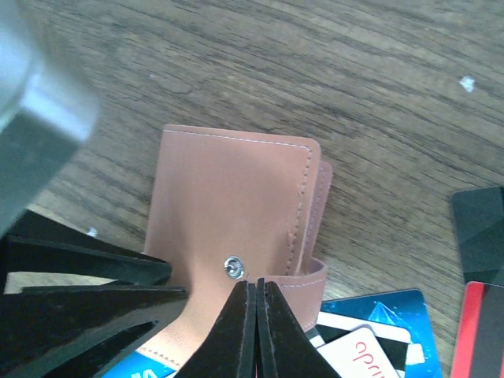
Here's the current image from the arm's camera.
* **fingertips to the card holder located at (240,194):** 0.041 metres.
